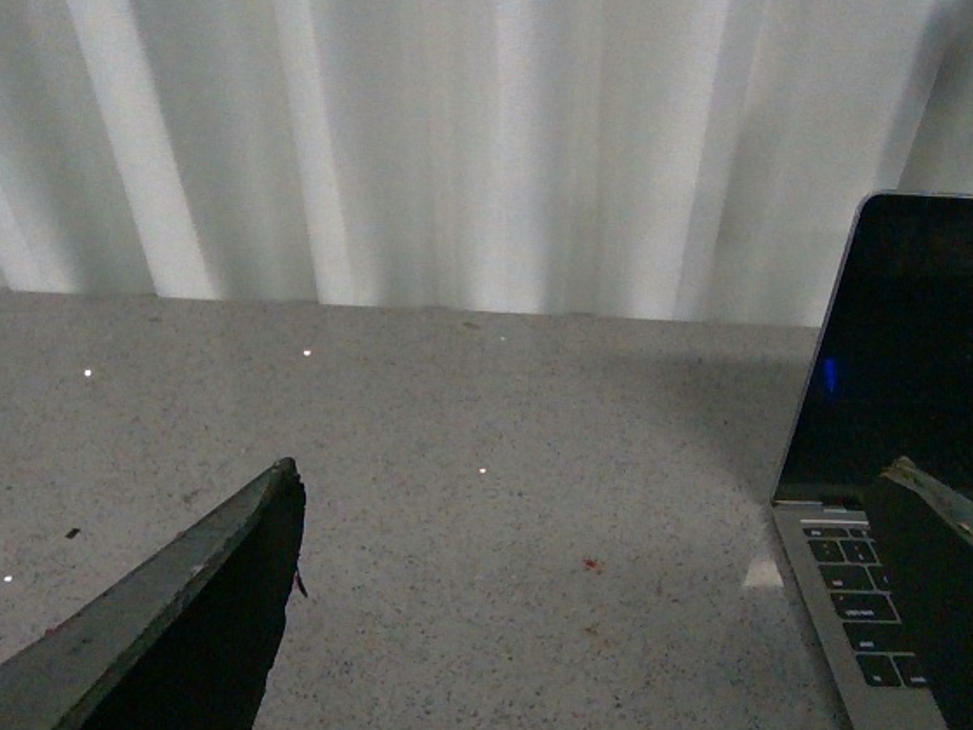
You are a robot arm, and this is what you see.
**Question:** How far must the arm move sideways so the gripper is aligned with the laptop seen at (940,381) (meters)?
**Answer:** right by 0.220

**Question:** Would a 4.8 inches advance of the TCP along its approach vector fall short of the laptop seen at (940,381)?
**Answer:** Yep

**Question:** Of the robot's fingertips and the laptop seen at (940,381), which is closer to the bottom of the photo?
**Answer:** The robot's fingertips

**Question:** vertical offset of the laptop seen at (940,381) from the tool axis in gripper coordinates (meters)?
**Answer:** down by 0.140

